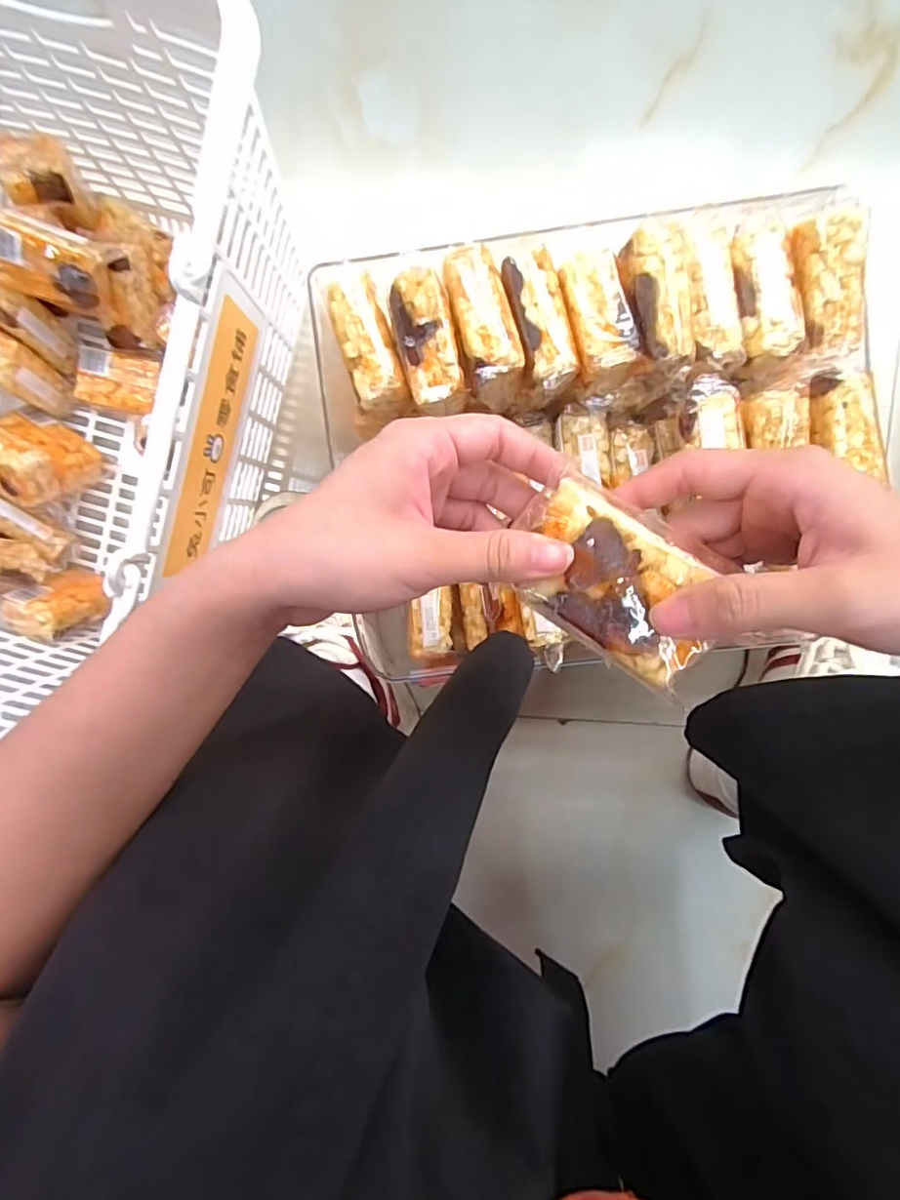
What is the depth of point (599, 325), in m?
0.330
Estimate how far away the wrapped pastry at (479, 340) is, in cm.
35.4
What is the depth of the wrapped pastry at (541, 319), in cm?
36.0
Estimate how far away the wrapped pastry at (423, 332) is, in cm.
35.9
